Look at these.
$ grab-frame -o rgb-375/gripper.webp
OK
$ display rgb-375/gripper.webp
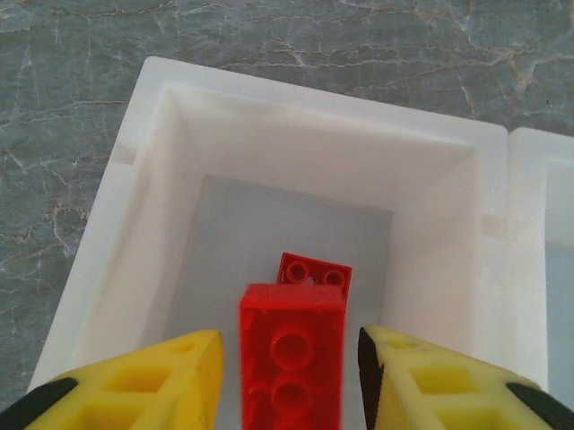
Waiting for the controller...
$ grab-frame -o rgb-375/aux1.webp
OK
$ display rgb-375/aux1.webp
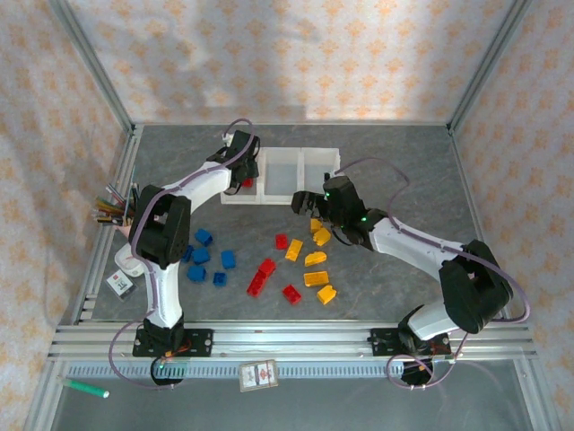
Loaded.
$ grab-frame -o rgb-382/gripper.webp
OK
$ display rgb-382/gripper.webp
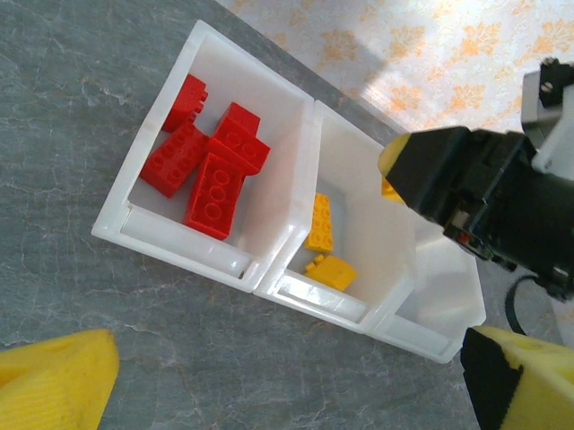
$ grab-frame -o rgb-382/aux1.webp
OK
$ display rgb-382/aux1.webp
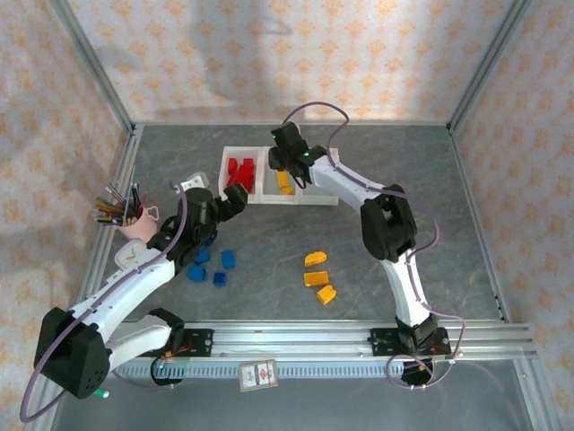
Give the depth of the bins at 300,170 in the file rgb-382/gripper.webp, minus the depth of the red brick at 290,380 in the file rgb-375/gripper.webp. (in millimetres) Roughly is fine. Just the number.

190

